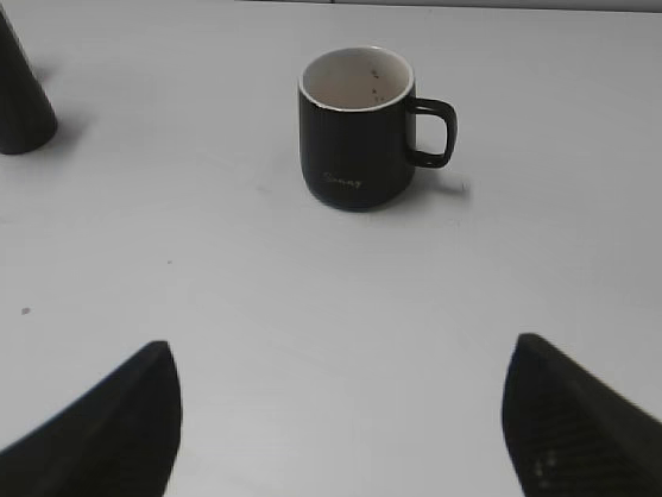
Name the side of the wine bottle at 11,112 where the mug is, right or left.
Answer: Right
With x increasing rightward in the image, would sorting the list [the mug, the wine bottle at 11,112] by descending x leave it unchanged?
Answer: Yes
